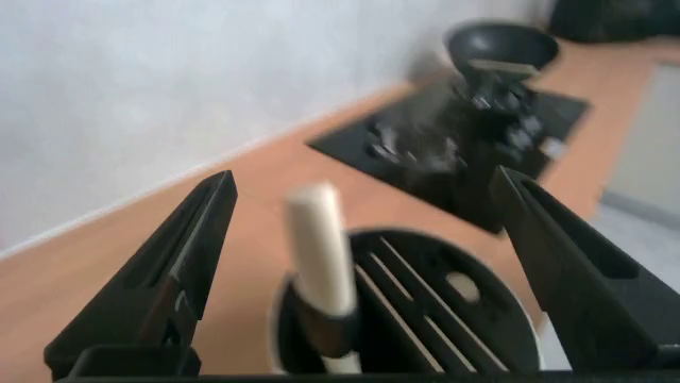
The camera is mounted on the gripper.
**Say how much deeper the dark pan located at <502, 45> sits than the surface at <408, 185>. (in centimeters)**
Approximately 38.7 centimetres.

**Depth of the surface at <527, 105> from the viewer in centimeters?**
Approximately 78.9 centimetres.

**Camera distance of the surface at <91, 111> in centimeters?**
Approximately 48.9 centimetres.

**Give me the depth of the surface at <200, 72>. (in centimeters)**
Approximately 56.6 centimetres.

**How far into the scene is the surface at <546, 152>, counting from the camera in centimeters?**
Approximately 66.7 centimetres.

